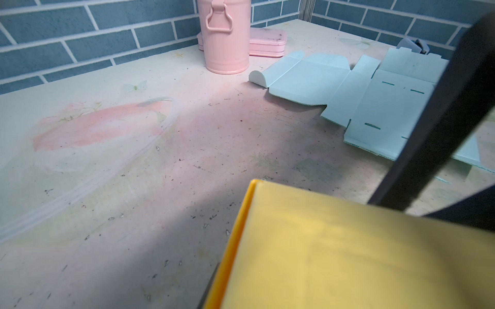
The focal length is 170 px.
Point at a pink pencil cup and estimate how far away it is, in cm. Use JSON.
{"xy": [224, 15], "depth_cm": 27.5}
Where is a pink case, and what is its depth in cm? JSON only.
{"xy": [269, 40], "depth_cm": 37.5}
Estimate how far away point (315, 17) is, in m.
0.632
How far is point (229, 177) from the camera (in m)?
0.191
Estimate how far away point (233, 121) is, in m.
0.252
